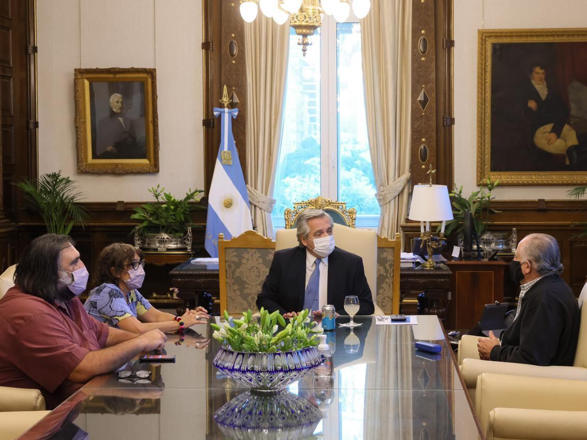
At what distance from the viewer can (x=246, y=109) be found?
813cm

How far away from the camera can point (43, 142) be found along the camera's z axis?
27.3ft

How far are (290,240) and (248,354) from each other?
2735 mm

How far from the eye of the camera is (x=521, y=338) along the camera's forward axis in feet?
11.5

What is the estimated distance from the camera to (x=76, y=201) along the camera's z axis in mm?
8310

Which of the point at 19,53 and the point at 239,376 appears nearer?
the point at 239,376

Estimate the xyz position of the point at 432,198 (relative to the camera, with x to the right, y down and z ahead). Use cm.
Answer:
(113, -17, 612)

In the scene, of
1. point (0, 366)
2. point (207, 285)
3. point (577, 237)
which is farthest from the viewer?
point (577, 237)

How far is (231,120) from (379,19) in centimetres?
191

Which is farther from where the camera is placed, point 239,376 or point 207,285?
point 207,285

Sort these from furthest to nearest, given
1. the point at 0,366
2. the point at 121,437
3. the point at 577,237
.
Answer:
the point at 577,237 → the point at 0,366 → the point at 121,437

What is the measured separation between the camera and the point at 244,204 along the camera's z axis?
7846 mm

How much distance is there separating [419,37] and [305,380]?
19.2 ft

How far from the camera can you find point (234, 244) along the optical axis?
5389 millimetres

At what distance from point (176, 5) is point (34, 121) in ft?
6.58

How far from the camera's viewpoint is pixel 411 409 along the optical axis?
96.9 inches

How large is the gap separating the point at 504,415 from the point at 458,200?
205 inches

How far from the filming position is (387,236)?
807cm

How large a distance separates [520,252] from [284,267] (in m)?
1.49

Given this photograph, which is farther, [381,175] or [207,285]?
[381,175]

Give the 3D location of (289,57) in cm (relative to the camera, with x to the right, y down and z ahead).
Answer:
(-5, -178, 818)

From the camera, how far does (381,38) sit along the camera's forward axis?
801cm

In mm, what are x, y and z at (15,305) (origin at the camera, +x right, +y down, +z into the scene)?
(-1082, 333, 2917)
